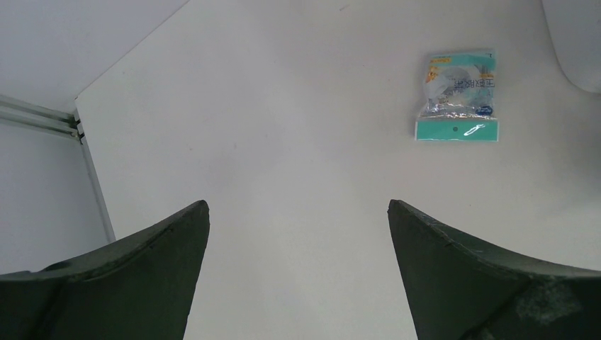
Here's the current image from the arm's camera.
Does the TCP fall short of the teal-edged packet at pixel x=460, y=129 after 30 centimetres along its heading?
Answer:
No
Do you need to move left to be aligned with the teal-edged packet at pixel x=460, y=129?
Answer:
No
